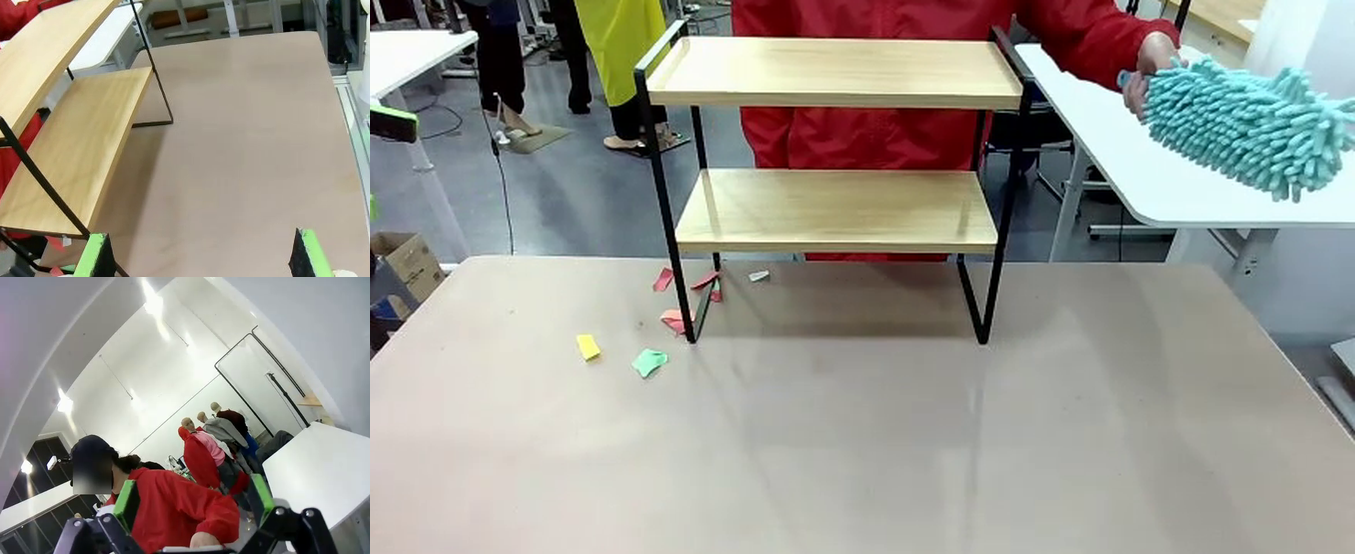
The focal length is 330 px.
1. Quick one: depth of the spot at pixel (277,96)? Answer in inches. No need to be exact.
31in.
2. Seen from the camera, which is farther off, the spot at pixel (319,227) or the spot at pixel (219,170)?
The spot at pixel (219,170).
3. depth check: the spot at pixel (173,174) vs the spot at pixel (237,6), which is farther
The spot at pixel (237,6).
